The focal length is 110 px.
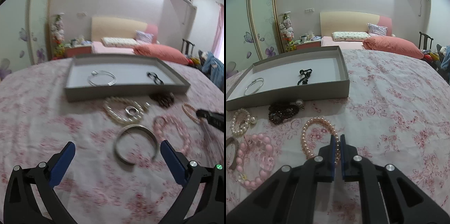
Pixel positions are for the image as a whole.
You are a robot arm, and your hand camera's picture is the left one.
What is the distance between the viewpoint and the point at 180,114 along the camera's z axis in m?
0.201

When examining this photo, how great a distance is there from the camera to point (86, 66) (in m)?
0.312

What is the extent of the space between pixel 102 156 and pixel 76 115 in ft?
0.279

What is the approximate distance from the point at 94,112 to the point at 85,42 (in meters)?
2.047

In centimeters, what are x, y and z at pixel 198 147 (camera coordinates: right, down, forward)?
(16.3, 6.8, 14.4)

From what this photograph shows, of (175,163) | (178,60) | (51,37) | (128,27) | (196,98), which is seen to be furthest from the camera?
(128,27)

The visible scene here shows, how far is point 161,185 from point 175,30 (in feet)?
10.600

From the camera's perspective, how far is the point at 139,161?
132 millimetres

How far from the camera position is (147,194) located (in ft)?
0.323

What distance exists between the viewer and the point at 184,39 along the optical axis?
1.981 meters

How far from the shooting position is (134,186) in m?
0.107

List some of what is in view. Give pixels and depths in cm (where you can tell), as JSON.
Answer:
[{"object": "peach pearl bracelet", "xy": [190, 110]}, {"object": "black bead string", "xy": [155, 77]}, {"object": "cream pearl bracelet", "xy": [118, 112]}, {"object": "pink bead bracelet", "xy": [173, 132]}, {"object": "open silver cuff", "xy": [135, 145], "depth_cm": 14.9}, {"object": "silver ring", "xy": [132, 110]}]

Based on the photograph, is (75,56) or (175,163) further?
(75,56)

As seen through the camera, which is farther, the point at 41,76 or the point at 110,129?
the point at 41,76

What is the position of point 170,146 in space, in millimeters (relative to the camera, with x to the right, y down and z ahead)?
(55, 33, 86)

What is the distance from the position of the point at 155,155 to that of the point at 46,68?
0.411m

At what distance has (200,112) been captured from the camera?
189 mm

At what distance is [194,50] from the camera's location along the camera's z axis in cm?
182.6
